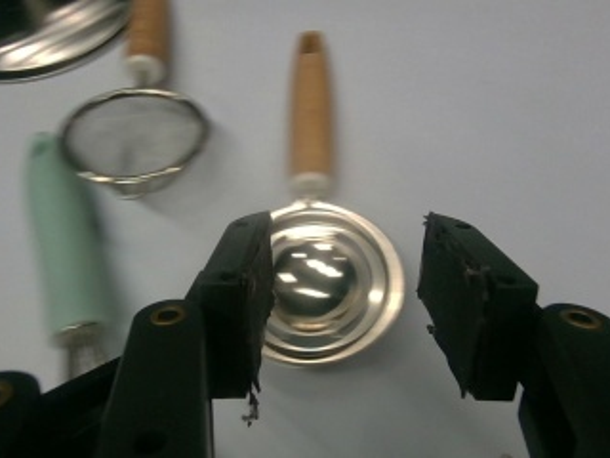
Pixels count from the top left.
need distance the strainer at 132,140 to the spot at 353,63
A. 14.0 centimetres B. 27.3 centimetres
A
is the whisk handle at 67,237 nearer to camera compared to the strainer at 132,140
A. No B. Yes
B
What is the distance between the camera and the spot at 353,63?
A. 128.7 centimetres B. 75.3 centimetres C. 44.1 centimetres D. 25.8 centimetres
D
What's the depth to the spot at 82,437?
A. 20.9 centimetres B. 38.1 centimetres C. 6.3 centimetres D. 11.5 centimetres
C
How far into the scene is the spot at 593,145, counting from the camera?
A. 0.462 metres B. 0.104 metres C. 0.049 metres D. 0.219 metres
D
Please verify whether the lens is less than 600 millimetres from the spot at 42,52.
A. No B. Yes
B
